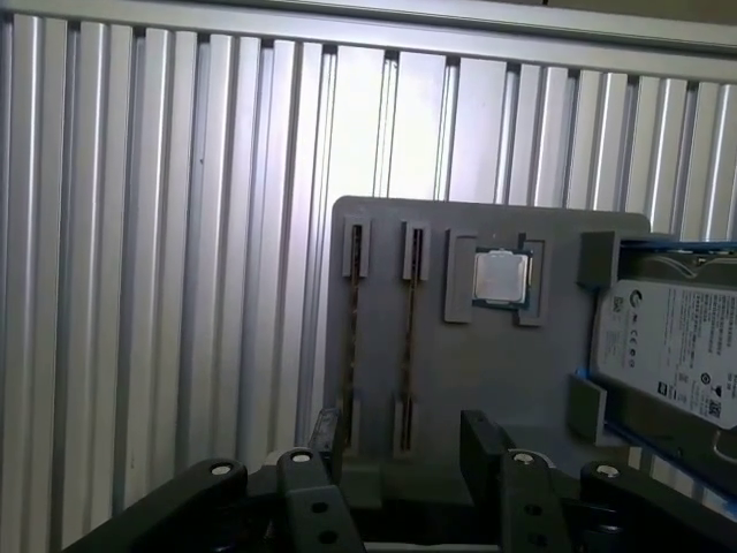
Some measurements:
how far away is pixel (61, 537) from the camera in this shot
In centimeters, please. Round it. 30 centimeters
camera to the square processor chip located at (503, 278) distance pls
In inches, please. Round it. 11 inches
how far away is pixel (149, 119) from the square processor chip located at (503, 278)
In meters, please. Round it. 0.24 meters
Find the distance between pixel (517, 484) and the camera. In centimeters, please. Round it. 9 centimeters
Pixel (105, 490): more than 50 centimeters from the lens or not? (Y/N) N
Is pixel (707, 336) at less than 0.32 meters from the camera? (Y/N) Y
